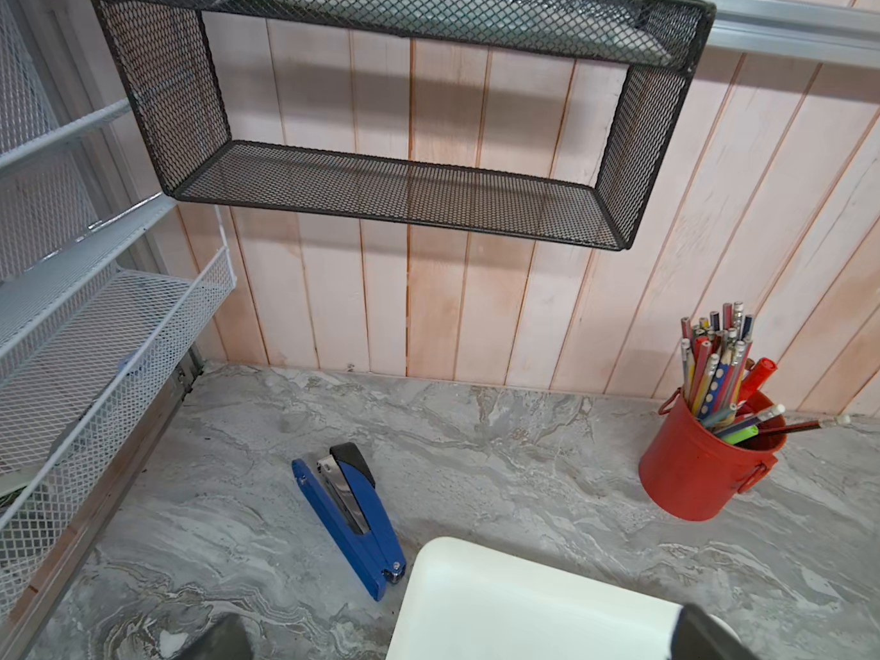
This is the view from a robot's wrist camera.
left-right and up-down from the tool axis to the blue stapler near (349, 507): Left: 10 cm, down: 19 cm.
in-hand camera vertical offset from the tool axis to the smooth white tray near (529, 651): Down: 25 cm.
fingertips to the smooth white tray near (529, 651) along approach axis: 16 cm.
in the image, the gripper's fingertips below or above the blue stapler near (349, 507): Below.
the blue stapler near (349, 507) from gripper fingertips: 33 cm.
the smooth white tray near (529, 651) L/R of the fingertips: Right.
